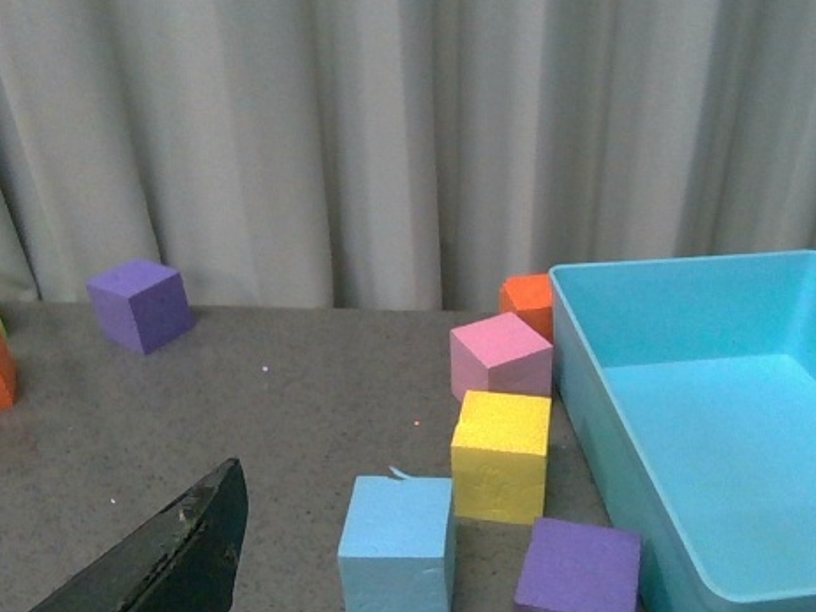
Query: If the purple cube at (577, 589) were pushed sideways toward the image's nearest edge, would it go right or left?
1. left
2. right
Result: 2. right
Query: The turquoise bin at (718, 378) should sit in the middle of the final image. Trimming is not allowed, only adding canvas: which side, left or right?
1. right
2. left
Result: 1. right
